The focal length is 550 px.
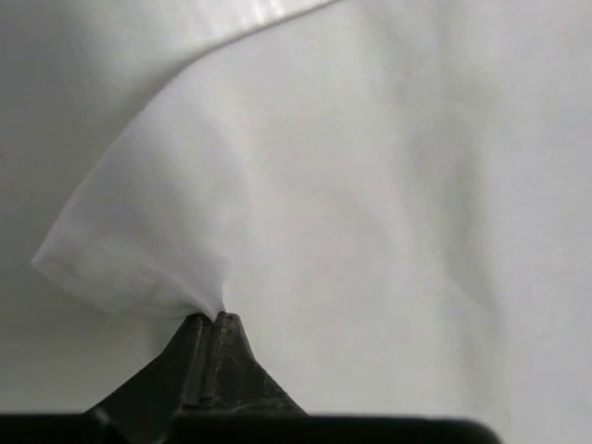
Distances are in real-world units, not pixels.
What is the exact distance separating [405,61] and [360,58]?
1.4 cm

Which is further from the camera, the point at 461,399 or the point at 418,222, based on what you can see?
the point at 461,399

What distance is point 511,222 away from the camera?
191mm

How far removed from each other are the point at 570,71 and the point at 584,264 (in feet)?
0.231

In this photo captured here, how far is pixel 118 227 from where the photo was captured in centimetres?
15.5

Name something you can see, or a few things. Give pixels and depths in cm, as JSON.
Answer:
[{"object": "white t-shirt cloth", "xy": [155, 224], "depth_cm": 15.7}]

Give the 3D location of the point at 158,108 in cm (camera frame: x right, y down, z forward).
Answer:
(-3.7, -3.1, 14.6)

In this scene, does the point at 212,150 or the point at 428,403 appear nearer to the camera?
the point at 212,150

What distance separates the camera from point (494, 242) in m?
0.192

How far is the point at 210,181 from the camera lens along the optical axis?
0.157 meters

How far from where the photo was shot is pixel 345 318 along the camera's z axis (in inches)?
7.39

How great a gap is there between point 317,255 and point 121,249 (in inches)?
2.43

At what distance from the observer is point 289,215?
0.169 meters

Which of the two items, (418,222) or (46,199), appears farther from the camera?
(418,222)

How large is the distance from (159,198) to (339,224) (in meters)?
0.057

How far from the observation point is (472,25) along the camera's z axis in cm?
16.3

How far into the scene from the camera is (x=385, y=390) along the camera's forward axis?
20.4cm

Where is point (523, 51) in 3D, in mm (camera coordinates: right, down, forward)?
(66, -49, 170)
